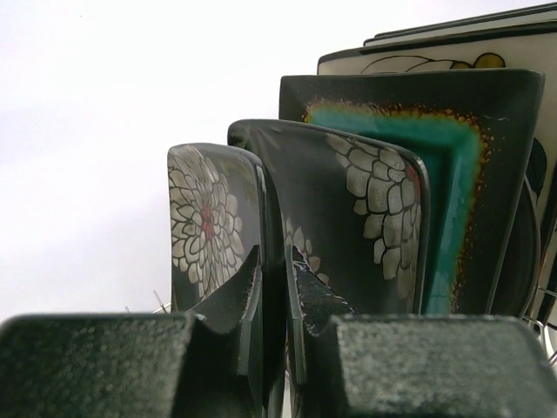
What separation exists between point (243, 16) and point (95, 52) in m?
0.171

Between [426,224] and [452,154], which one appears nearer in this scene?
[426,224]

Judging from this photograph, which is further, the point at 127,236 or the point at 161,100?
the point at 127,236

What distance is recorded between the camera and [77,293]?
44.5 cm

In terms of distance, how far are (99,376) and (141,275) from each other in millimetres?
477

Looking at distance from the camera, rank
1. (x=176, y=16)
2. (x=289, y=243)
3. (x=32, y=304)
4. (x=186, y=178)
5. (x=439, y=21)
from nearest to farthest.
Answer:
1. (x=186, y=178)
2. (x=289, y=243)
3. (x=176, y=16)
4. (x=32, y=304)
5. (x=439, y=21)

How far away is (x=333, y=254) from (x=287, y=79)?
0.539 feet

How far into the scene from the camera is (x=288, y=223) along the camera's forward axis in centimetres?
26.5

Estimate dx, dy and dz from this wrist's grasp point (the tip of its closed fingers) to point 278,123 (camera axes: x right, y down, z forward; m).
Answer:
(0.000, -0.078, 0.078)

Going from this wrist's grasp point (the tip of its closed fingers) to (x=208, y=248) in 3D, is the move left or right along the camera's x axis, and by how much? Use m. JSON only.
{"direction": "left", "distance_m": 0.047}

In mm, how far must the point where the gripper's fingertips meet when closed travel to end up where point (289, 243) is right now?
121

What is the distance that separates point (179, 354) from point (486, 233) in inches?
7.40

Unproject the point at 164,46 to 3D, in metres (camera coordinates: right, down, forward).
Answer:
(-0.132, -0.190, 0.385)

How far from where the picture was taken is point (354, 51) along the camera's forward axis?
29.3cm

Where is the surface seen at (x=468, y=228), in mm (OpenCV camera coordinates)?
(104, 8, 187)

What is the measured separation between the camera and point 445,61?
0.753ft

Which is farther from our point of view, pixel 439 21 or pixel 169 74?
pixel 439 21

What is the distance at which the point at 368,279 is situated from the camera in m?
0.197

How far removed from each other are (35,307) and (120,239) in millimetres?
137

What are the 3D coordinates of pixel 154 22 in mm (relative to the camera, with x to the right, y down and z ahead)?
(-139, -212, 373)

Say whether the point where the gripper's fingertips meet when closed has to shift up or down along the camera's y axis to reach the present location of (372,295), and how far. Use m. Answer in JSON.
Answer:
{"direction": "down", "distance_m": 0.029}

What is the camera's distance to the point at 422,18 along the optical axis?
48.5 cm

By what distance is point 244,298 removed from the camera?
0.288 ft

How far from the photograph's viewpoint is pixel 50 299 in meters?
0.435

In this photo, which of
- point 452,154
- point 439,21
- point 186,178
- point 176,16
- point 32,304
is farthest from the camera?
point 439,21

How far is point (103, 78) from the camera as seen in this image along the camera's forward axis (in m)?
0.375

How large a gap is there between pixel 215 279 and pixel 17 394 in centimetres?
20.1
